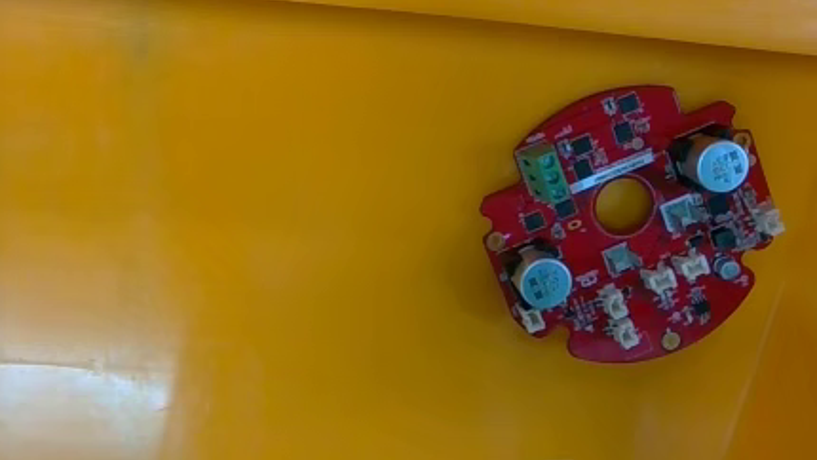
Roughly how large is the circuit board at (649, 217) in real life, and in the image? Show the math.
Real size ≈ 9.0 cm
Endpoints: (494, 272), (765, 177)
Size in the image = √((765 - 494)² + (272 - 177)²) = 287 px
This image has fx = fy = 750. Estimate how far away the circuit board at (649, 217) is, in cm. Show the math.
Depth = focal length · real size / size in the image = 750 · 9.0 / 287 = 23.5 cm
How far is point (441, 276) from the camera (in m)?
0.249
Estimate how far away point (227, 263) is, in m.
0.242
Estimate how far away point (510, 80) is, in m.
0.229
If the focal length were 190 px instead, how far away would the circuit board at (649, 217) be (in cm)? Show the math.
Depth = focal length · real size / size in the image = 190 · 9.0 / 287 = 6.0 cm
